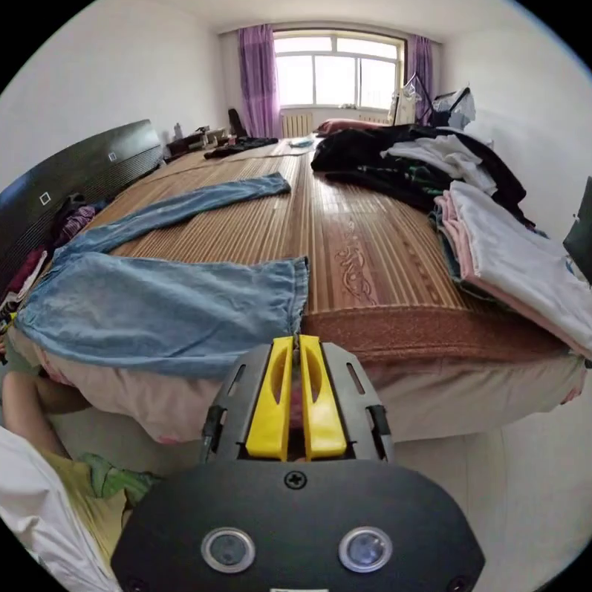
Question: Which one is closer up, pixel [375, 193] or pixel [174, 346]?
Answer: Pixel [174, 346]

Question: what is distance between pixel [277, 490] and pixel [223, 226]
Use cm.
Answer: 58.5 cm

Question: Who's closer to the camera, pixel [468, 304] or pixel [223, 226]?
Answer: Pixel [468, 304]

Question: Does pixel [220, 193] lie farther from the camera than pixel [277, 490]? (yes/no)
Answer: Yes

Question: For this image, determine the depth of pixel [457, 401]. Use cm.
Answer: 23.8 cm

